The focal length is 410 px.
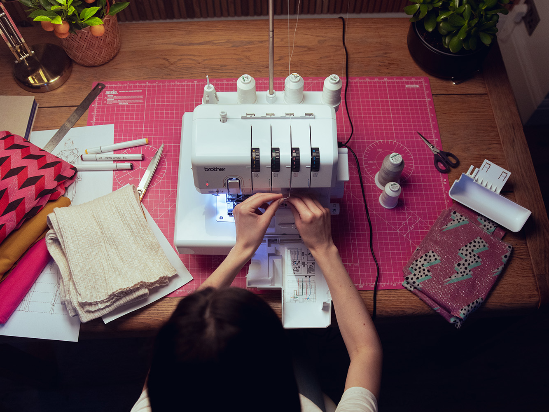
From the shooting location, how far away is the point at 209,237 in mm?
1282

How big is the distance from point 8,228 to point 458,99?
67.2 inches

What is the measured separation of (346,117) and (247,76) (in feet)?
1.79

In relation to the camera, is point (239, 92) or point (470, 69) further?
point (470, 69)

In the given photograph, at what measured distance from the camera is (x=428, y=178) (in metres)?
1.54

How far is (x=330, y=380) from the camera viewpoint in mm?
2057

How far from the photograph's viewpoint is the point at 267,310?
83 centimetres

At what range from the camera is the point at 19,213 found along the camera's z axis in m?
1.31

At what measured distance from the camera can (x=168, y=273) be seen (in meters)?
1.32

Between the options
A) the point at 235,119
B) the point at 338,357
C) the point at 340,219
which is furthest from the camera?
the point at 338,357

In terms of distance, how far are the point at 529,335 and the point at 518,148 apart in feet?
3.81

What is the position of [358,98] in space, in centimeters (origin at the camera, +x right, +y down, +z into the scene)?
(35, -44, 167)

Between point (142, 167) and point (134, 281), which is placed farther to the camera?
point (142, 167)

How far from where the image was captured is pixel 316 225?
1.22 m

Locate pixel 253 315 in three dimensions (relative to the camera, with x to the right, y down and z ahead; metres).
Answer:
(-0.04, 0.21, 0.78)

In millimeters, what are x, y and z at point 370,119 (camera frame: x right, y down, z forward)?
(389, -348, 1635)

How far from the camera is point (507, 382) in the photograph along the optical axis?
2.07 meters

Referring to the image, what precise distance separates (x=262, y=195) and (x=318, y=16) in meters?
1.26

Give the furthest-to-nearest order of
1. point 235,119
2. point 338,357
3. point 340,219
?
point 338,357 > point 340,219 > point 235,119

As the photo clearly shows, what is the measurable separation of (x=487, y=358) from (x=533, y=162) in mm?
1270

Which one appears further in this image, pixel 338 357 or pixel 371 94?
pixel 338 357

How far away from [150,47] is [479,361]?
2.21 m

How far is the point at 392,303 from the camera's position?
4.47 ft
